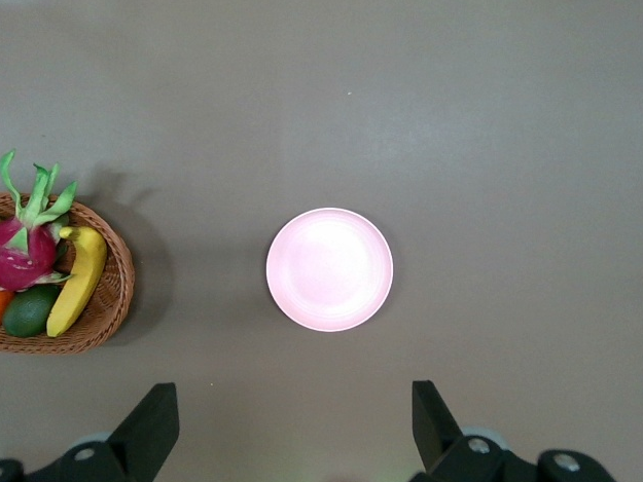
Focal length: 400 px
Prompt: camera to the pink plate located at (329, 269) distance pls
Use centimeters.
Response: Approximately 63.0 centimeters

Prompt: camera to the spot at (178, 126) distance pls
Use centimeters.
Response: Approximately 61.5 centimeters

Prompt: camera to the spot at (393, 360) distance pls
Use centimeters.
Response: Approximately 66.0 centimeters

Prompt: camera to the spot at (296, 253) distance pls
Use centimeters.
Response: Approximately 62.6 centimeters

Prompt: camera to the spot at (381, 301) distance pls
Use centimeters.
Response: Approximately 62.2 centimeters

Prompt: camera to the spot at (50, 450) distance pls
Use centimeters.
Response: Approximately 70.0 centimeters

